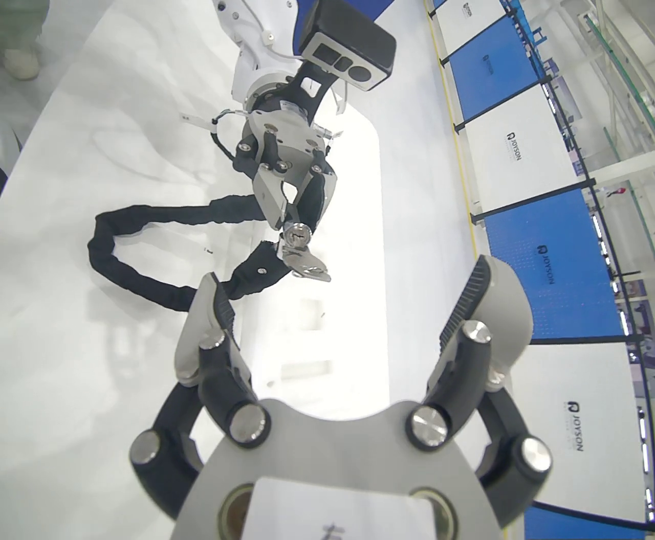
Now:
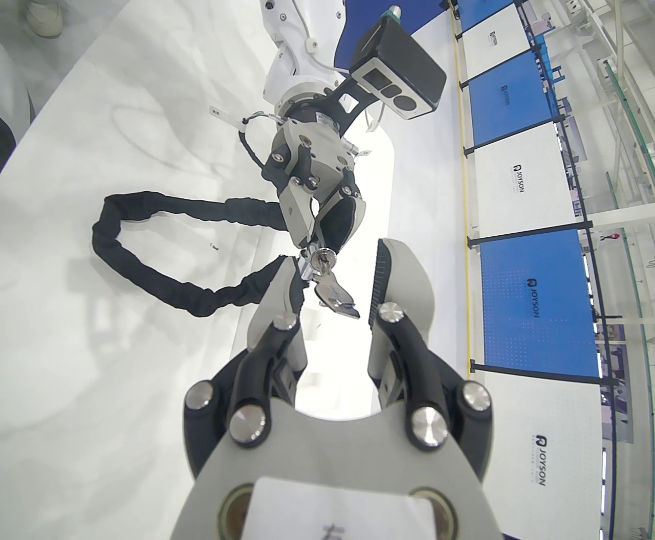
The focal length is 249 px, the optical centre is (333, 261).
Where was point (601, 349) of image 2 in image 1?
[622, 307]
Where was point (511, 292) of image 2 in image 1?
[523, 262]
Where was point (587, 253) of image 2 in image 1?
[595, 213]
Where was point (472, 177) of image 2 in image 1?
[466, 152]
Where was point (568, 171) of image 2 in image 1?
[564, 132]
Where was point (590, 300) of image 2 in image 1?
[606, 260]
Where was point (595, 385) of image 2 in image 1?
[621, 344]
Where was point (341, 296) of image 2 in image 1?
[313, 264]
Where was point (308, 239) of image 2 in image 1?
[282, 219]
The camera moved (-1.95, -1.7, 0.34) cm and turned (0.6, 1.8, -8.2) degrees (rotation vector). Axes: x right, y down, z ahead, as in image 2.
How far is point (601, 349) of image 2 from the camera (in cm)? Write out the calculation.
In image 1: (622, 307)
Lens distortion: too large to triangulate
Depth by eye ≈ 193.6 cm
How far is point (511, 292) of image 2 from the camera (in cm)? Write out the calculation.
In image 1: (523, 262)
Lens distortion: small
With the camera's turn undone = (523, 262) rotated by (-0.6, -1.8, 8.2) degrees = (509, 290)
Disparity in x = 509 − 511 = -2 px, too small to triangulate
Depth by eye ≈ 253.0 cm
